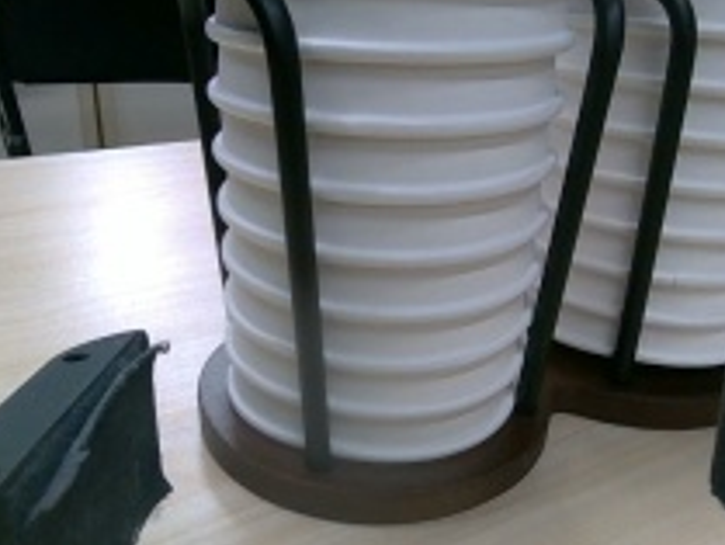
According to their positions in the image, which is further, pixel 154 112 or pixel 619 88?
pixel 154 112

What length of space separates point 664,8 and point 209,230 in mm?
243

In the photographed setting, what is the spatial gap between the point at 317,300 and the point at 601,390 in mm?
108

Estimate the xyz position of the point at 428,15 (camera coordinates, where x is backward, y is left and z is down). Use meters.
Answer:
(-0.149, -0.013, -0.049)

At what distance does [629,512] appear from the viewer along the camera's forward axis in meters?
0.197

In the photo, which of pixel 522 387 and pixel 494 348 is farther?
pixel 522 387

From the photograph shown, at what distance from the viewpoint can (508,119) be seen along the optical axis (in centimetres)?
16.3

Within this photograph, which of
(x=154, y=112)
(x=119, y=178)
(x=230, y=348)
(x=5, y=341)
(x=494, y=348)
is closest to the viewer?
(x=494, y=348)

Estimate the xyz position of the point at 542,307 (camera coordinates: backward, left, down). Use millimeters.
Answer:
(-205, -49, 10)

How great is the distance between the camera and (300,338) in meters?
0.177

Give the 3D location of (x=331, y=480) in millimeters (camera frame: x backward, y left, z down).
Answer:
(-189, 8, 53)

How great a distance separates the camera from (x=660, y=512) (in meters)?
0.197

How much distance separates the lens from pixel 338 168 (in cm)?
16.2

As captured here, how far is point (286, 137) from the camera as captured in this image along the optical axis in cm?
15.7

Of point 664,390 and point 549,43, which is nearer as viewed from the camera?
point 549,43

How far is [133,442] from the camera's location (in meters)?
0.091

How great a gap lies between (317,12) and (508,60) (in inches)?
1.57

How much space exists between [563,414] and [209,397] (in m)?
0.111

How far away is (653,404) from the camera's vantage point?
0.752 ft

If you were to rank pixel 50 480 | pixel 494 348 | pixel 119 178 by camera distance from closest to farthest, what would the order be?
pixel 50 480, pixel 494 348, pixel 119 178

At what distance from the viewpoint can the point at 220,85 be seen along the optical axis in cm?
17.8

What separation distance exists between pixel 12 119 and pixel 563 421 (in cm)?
102.0
